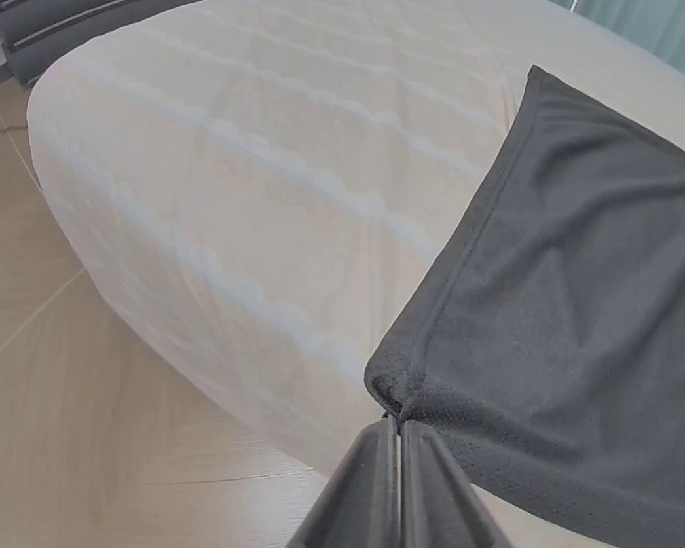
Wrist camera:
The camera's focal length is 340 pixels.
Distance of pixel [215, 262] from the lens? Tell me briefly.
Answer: About 18 cm from the camera.
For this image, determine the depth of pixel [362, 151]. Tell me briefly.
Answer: Maybe 21 cm.
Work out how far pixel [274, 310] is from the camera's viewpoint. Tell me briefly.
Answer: Looks like 16 cm.
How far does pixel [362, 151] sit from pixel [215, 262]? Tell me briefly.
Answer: 11 cm
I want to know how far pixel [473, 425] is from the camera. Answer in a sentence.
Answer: It's about 12 cm away.
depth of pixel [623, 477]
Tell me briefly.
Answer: Maybe 10 cm.
